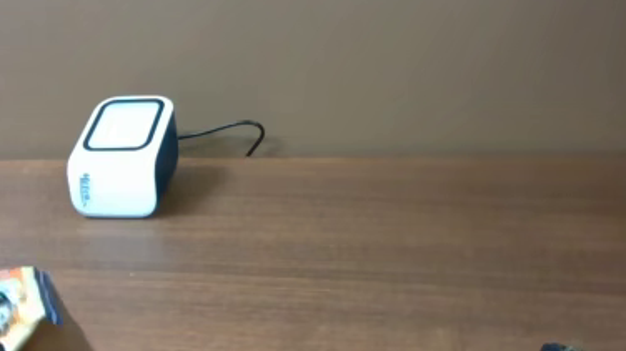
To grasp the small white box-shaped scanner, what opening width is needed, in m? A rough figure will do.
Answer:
About 0.10m
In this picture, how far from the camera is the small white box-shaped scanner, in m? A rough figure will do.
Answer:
About 0.51m
